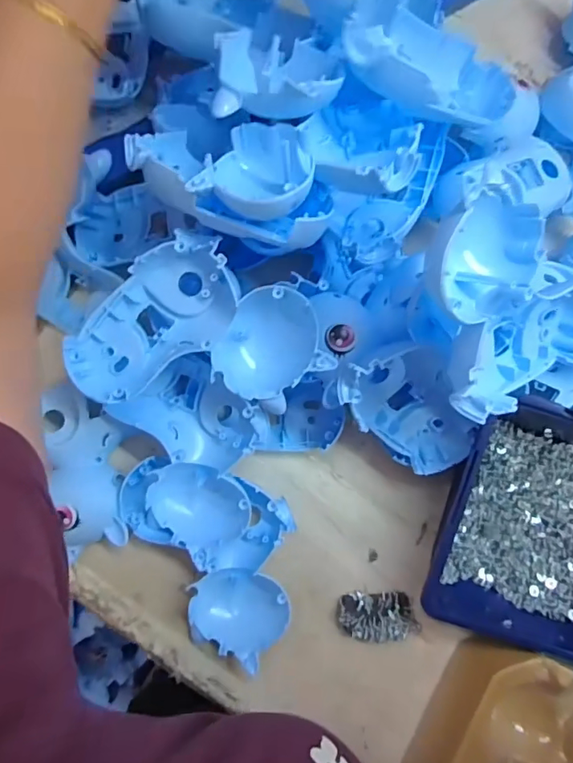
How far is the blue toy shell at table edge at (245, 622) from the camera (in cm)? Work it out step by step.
Edge pixels: (191, 585), (279, 639)
Physical size ≈ 7.6 cm
Size in the image = sqrt((279 - 191)^2 + (639 - 585)^2) = 103 px
Focal length ≈ 520 px
Distance from the camera = focal length * physical size / size in the image = 520 * 7.6 / 103 = 38.4 cm
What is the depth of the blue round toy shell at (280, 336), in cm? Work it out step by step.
Edge pixels: (212, 370), (317, 317)
Physical size ≈ 7.5 cm
Size in the image = sqrt((317 - 212)^2 + (370 - 317)^2) = 118 px
Distance from the camera = focal length * physical size / size in the image = 520 * 7.5 / 118 = 33.1 cm
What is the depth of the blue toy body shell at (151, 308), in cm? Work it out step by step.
Edge pixels: (66, 372), (228, 268)
Physical size ≈ 12.4 cm
Size in the image = sqrt((228 - 66)^2 + (372 - 268)^2) = 193 px
Distance from the camera = focal length * physical size / size in the image = 520 * 12.4 / 193 = 33.4 cm
